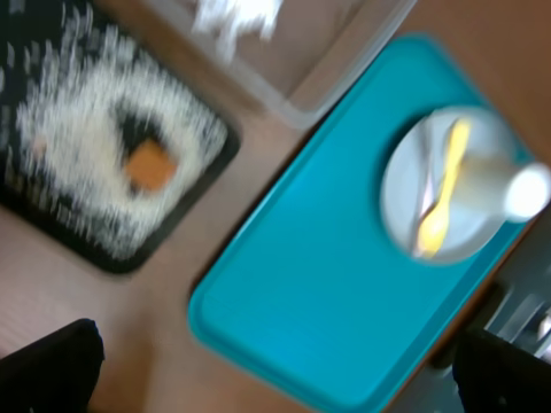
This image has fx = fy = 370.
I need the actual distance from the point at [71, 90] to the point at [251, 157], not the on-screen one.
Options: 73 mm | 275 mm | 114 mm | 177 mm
177 mm
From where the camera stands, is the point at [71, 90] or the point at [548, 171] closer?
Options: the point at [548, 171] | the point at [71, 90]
the point at [71, 90]
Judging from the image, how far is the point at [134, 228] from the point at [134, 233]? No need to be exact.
5 mm
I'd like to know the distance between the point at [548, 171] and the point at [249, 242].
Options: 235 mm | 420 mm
420 mm
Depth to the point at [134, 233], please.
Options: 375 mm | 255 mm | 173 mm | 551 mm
375 mm
